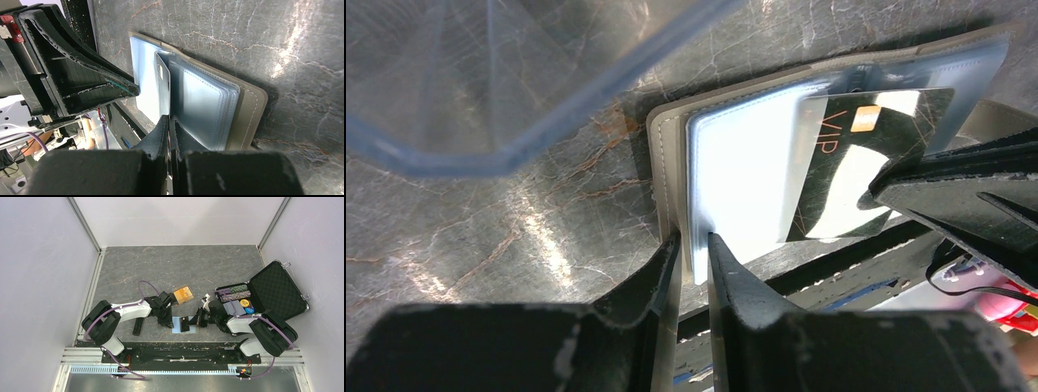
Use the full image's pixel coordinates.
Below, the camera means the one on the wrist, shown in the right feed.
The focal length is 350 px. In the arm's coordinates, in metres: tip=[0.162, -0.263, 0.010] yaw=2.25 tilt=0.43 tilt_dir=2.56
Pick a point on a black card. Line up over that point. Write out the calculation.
Black card: at (869, 155)
Where the gripper would land: (687, 231)
Error right in the image ≈ 0.074 m
Error up in the image ≈ 0.031 m
Image right, in the arm's axes = (cos(yaw), sin(yaw)) = (cos(2.25), sin(2.25)) = (-0.628, 0.778)
Image up, in the arm's axes = (-sin(yaw), cos(yaw)) = (-0.778, -0.628)
Move = error right * image right + error up * image up = 0.074 * (-0.628, 0.778) + 0.031 * (-0.778, -0.628) = (-0.071, 0.038) m
New position = tip + move = (0.162, -0.263) + (-0.071, 0.038) = (0.091, -0.225) m
Distance to move = sqrt((-0.071)^2 + 0.038^2) = 0.081 m
Already lined up (within 0.02 m)? 0.081 >= 0.02, so no
